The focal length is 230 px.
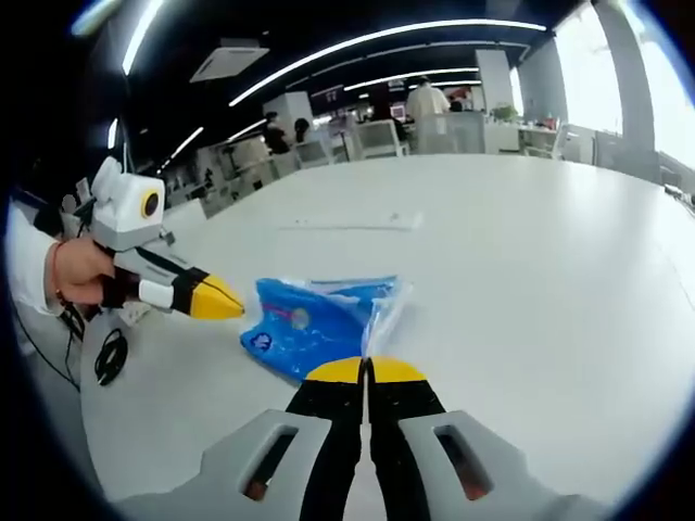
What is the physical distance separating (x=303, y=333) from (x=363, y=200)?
33.8cm

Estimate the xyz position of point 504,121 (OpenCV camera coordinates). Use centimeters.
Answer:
(199.3, -183.1, 232.0)

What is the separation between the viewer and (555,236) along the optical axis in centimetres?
22.3

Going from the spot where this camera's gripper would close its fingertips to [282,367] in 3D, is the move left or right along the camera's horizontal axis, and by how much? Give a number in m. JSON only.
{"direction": "left", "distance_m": 0.073}

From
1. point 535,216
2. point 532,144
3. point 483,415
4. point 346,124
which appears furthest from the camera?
point 346,124

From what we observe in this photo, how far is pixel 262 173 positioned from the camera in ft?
13.293

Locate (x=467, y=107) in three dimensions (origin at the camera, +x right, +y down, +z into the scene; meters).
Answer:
(2.640, -3.580, 4.373)

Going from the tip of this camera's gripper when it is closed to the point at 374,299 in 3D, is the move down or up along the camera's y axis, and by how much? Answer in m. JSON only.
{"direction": "up", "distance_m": 0.023}

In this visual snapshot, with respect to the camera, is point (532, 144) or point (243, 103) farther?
point (243, 103)

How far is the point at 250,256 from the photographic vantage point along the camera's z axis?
35.4 cm

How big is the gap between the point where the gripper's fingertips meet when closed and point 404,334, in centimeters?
5.0

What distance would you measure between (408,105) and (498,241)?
265.0 centimetres

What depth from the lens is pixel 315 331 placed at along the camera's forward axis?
0.576ft

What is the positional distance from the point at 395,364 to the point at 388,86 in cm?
351.8

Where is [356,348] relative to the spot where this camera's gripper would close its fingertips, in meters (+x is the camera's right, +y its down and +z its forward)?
(-0.014, 0.012, 0.025)

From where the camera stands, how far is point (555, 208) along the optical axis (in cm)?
27.8

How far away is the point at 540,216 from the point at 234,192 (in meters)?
5.004

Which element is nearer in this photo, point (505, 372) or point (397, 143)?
point (505, 372)

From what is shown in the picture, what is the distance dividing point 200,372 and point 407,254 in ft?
0.860

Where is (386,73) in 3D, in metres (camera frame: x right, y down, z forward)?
(0.617, -4.291, 4.211)

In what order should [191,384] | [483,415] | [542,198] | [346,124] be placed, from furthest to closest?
[346,124] → [542,198] → [191,384] → [483,415]

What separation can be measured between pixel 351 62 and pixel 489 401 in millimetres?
5917

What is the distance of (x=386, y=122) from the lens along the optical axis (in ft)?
6.999

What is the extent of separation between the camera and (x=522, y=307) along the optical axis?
0.157m

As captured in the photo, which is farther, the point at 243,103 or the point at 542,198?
the point at 243,103

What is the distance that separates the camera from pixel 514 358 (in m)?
0.123

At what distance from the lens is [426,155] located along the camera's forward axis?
779mm
